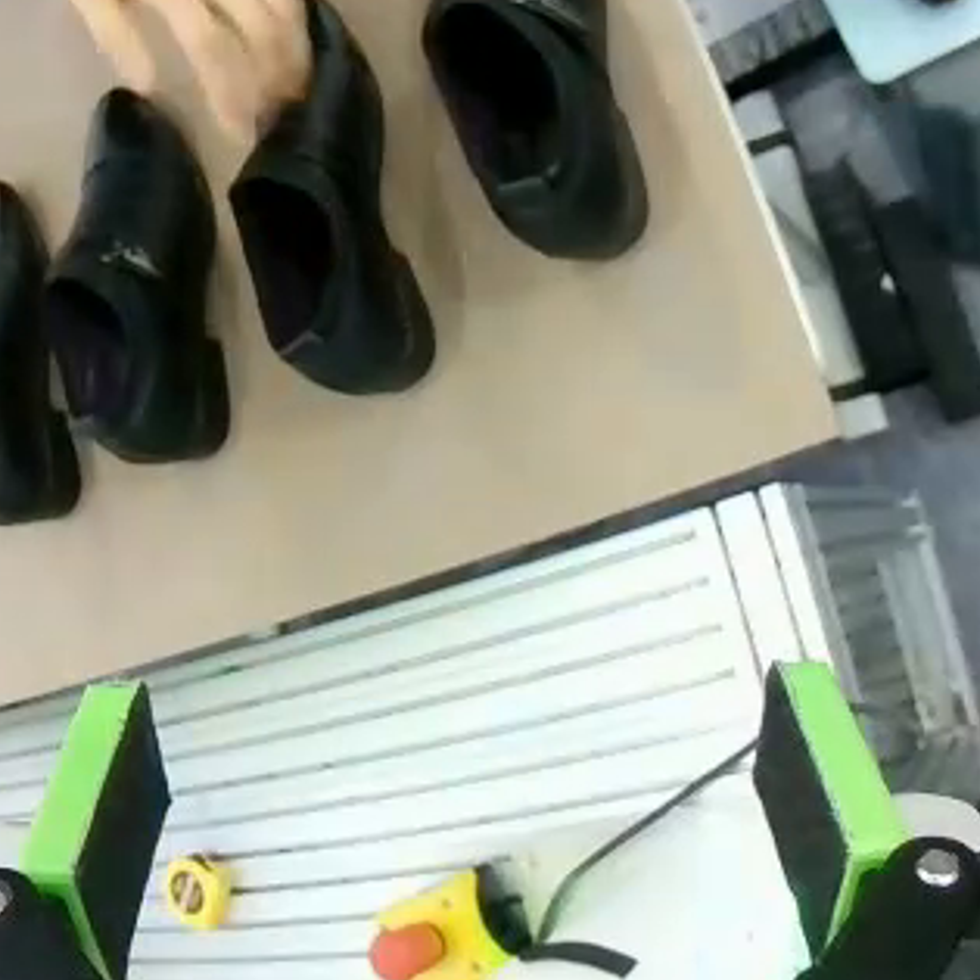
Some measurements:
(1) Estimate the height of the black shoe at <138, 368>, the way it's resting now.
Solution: I'd say 92mm.
